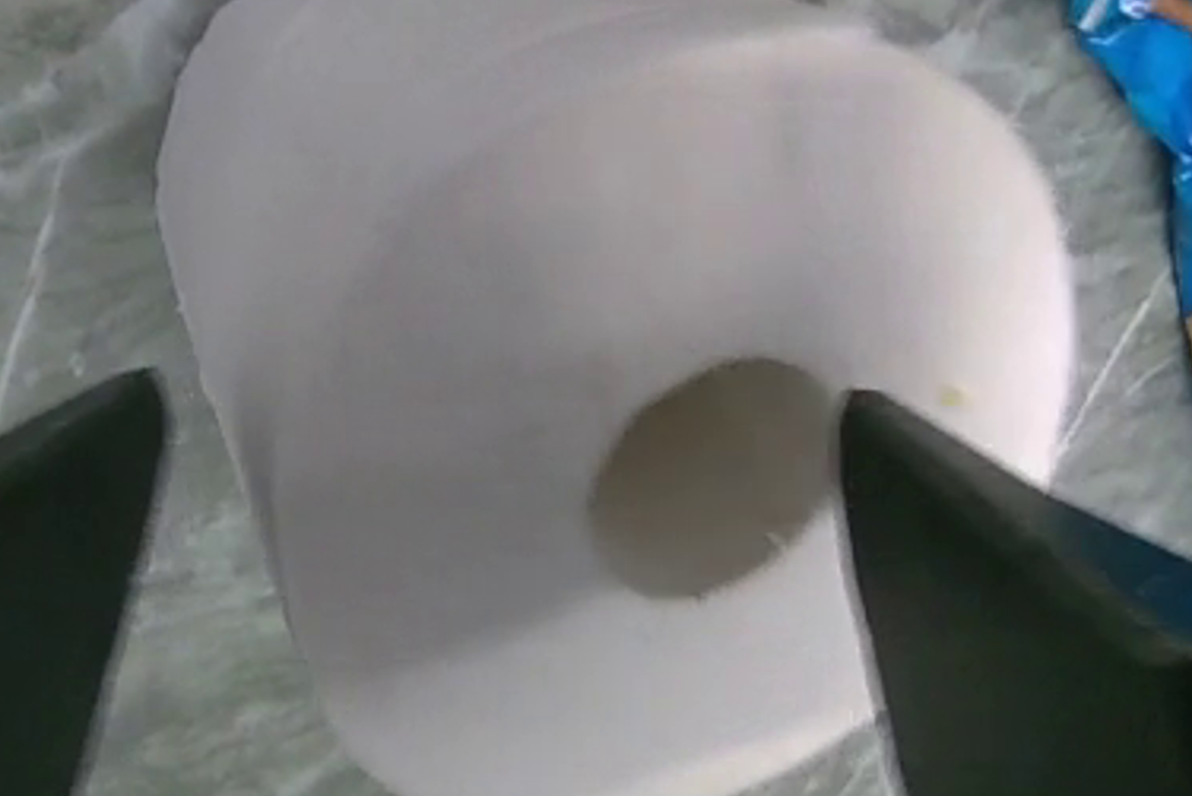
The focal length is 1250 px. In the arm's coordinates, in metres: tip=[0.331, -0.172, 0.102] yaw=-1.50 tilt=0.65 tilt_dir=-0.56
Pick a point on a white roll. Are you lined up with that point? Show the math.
White roll: pixel (553, 220)
Going straight down, the gripper lands at: (495, 409)
Error right in the picture ≈ 0.001 m
Error up in the picture ≈ 0.028 m
Picture right, in the arm's axes = (cos(yaw), sin(yaw)) = (cos(-1.50), sin(-1.50)) = (0.071, -0.997)
Picture up, in the arm's axes = (-sin(yaw), cos(yaw)) = (0.997, 0.071)
Move = error right × picture right + error up × picture up = 0.001 × (0.071, -0.997) + 0.028 × (0.997, 0.071) = (0.028, 0.001) m
New position = tip + move = (0.331, -0.172) + (0.028, 0.001) = (0.359, -0.171) m
Distance to move = √(0.028² + 0.001²) = 0.028 m
Lined up (within 0.02 m)? 0.028 ≥ 0.02, so no
